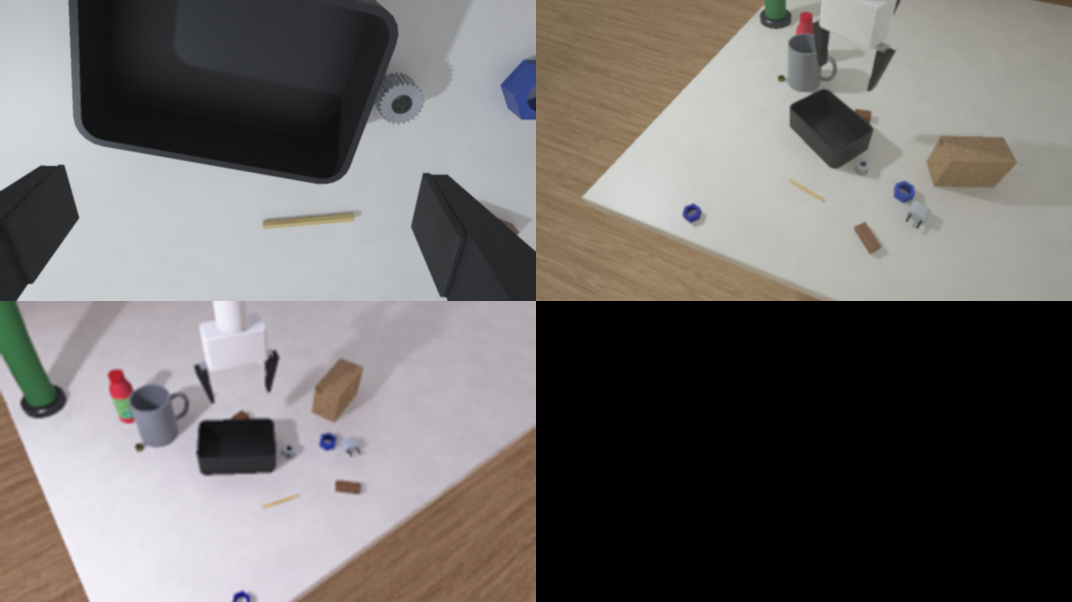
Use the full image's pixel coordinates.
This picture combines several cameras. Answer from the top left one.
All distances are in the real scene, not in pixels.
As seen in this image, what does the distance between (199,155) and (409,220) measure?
176 millimetres

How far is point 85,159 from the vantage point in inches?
11.00

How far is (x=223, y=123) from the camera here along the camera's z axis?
0.846 feet

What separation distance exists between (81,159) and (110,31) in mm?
98

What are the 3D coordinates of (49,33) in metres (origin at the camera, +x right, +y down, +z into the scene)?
(-0.127, -0.068, 0.235)

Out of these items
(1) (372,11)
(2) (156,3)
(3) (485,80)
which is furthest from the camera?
(3) (485,80)

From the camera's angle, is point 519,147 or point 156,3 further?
point 519,147

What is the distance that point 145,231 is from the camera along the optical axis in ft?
1.027

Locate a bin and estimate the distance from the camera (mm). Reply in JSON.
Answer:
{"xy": [232, 81], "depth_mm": 246}

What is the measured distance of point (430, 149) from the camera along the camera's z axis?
0.901 ft

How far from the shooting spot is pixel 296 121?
261 mm

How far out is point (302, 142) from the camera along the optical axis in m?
0.259

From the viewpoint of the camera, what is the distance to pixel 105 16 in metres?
0.216

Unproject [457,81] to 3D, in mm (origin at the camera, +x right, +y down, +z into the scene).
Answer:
(117, -43, 249)

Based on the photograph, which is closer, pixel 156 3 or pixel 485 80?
pixel 156 3

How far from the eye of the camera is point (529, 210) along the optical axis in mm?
302

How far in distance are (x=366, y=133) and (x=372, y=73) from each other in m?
0.074

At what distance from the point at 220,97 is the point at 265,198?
0.086 m

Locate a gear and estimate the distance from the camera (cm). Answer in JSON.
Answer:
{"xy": [402, 104], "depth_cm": 24.8}
